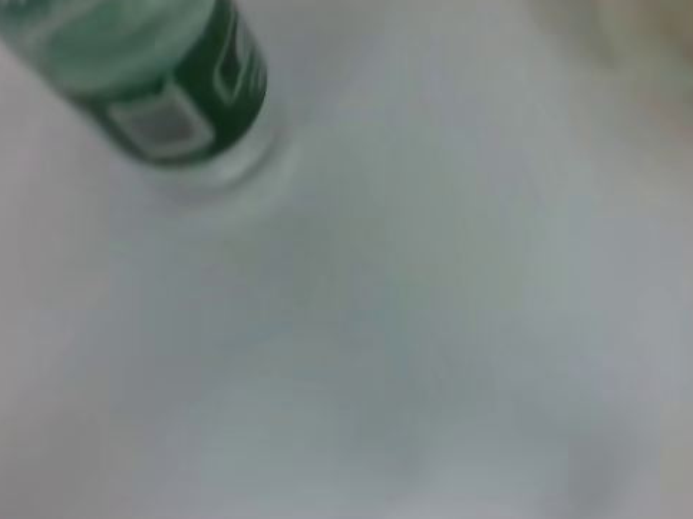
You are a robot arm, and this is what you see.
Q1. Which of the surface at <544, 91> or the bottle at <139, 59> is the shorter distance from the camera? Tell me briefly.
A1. The bottle at <139, 59>, by the look of it.

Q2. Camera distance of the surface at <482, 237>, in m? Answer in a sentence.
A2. The camera is 0.29 m from the surface at <482, 237>.

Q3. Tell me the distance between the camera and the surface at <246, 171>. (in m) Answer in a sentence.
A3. The depth is 0.29 m.

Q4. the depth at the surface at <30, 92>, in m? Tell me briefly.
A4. Around 0.33 m.

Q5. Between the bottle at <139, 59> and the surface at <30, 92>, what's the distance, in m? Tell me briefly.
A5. roughly 0.12 m

